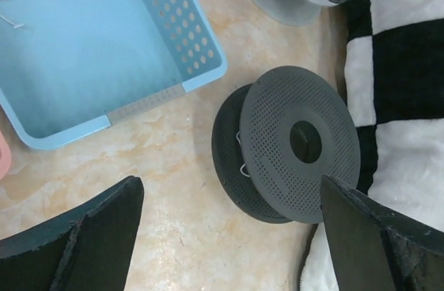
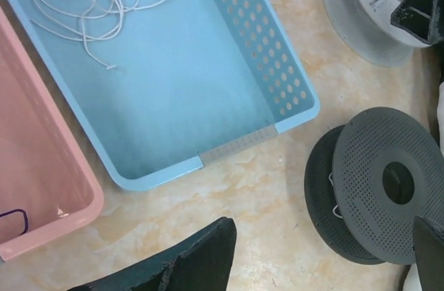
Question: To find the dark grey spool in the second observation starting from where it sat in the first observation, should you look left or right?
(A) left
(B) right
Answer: B

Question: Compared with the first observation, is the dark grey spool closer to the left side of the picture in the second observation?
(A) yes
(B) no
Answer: B

